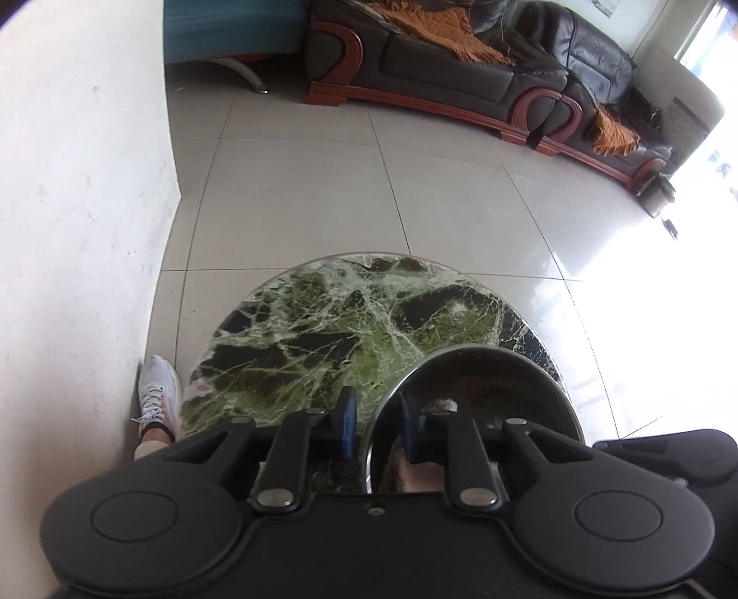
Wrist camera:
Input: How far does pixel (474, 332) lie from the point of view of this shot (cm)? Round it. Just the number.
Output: 26
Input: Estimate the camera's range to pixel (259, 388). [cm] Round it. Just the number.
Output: 20
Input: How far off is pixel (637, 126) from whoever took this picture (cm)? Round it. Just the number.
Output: 157
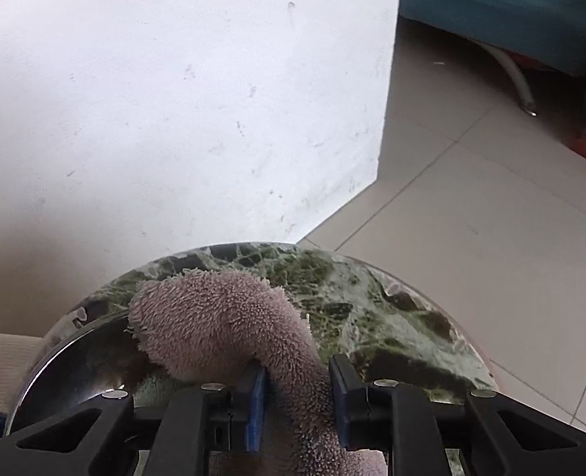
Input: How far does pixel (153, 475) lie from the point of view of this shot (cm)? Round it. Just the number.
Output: 6
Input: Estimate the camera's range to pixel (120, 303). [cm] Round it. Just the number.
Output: 25
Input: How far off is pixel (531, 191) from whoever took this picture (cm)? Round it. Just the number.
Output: 109
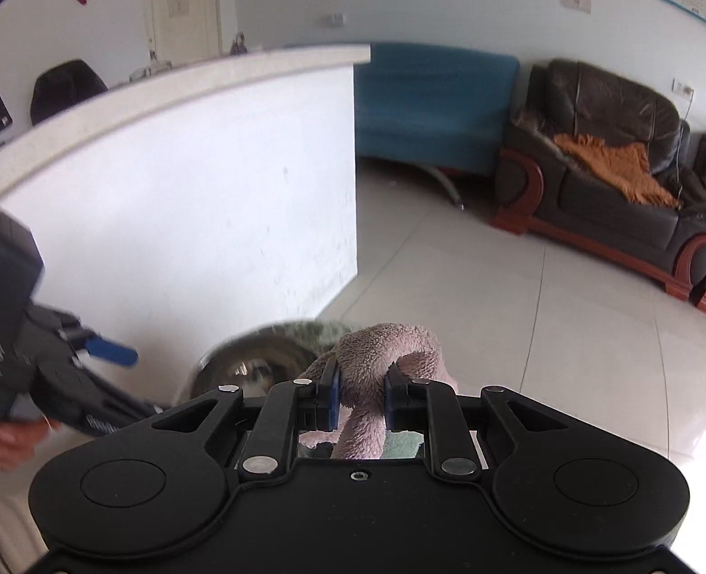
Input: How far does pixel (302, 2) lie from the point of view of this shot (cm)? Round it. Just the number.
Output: 200
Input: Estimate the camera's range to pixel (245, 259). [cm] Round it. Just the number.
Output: 72
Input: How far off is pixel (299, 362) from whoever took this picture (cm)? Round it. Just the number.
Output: 29
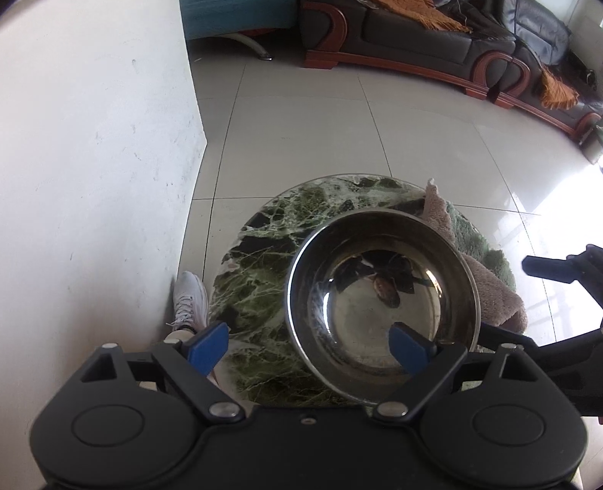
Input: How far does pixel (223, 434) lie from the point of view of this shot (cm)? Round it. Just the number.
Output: 5
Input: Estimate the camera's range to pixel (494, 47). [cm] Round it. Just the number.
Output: 103
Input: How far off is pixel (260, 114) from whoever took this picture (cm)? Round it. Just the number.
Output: 111
